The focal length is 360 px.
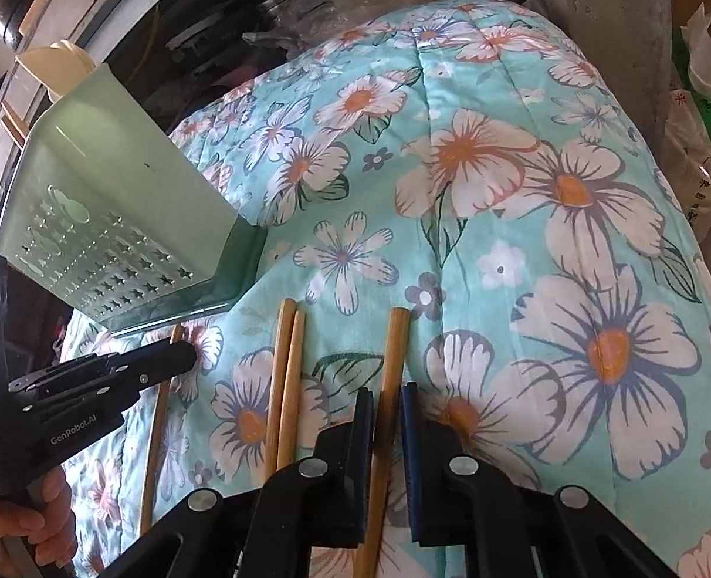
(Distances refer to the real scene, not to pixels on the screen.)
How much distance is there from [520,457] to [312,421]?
7.8 centimetres

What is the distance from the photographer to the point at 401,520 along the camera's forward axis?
0.314 feet

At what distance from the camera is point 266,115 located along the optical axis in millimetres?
284

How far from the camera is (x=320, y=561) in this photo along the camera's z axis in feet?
0.34

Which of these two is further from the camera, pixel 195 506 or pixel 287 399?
pixel 287 399

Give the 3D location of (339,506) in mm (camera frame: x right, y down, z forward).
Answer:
(-4, 45, 66)

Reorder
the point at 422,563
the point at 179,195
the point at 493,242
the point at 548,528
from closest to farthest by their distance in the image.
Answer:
1. the point at 548,528
2. the point at 422,563
3. the point at 493,242
4. the point at 179,195

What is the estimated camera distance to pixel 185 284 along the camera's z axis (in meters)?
0.18

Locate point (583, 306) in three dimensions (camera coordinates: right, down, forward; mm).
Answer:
(69, 4, 94)

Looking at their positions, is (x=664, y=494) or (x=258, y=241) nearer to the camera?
(x=664, y=494)

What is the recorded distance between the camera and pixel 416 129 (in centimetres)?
17.2

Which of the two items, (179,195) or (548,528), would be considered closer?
(548,528)

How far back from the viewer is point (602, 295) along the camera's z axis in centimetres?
9.3

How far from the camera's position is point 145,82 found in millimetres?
697

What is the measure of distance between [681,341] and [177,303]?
244mm

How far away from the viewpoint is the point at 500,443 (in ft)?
0.30

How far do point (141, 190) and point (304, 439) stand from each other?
0.13 metres

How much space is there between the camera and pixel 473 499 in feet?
0.20

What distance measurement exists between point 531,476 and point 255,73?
68.0 cm

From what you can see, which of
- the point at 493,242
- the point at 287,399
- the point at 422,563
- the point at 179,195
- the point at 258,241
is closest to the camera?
the point at 422,563

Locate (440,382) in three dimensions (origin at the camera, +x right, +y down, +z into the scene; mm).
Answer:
(27, 30, 112)

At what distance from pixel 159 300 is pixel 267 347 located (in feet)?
0.32

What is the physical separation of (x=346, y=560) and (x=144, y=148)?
0.19 m
